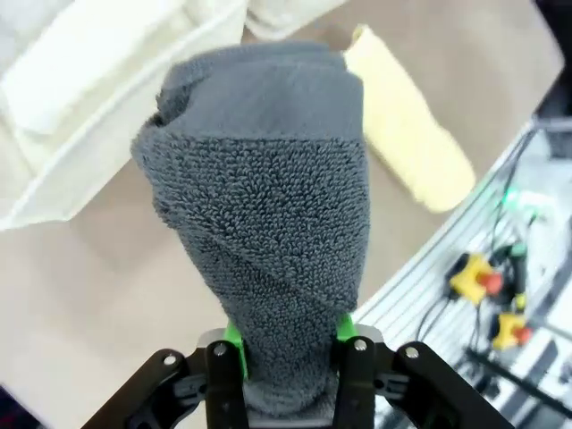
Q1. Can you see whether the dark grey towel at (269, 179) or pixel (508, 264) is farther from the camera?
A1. It's pixel (508, 264).

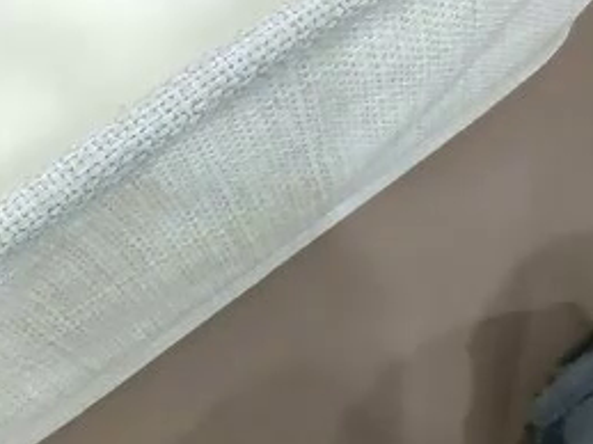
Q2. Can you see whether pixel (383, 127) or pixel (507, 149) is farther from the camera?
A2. It's pixel (507, 149).

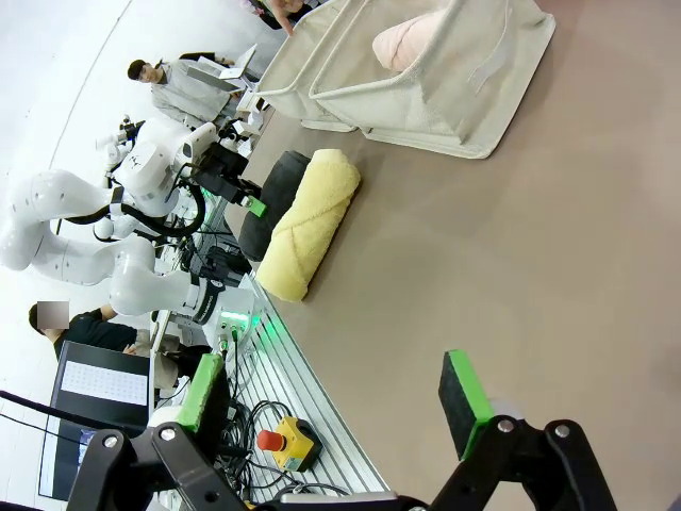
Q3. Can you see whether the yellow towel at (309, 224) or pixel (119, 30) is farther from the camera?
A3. It's pixel (119, 30).

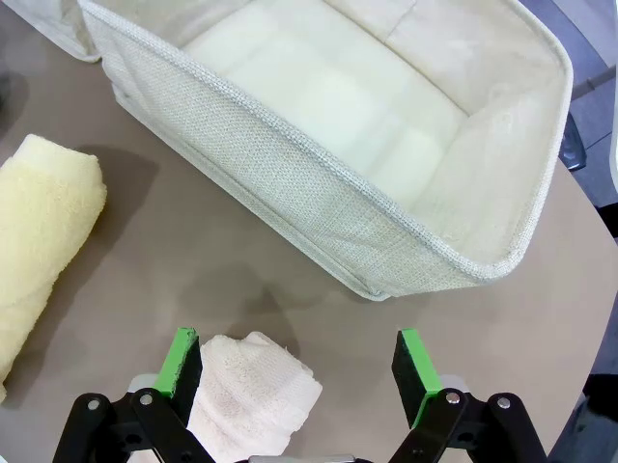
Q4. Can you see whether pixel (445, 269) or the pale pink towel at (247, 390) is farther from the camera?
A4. It's the pale pink towel at (247, 390).

